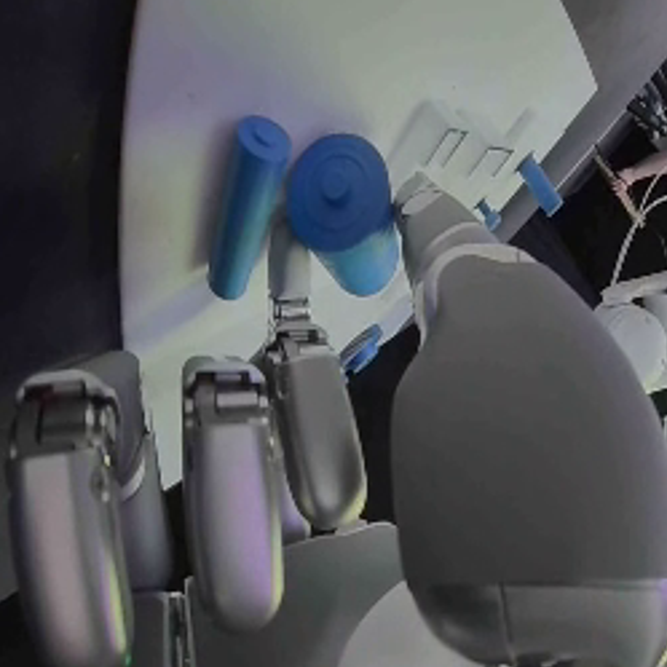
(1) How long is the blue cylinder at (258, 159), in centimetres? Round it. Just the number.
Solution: 5
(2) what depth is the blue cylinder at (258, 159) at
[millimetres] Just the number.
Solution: 77
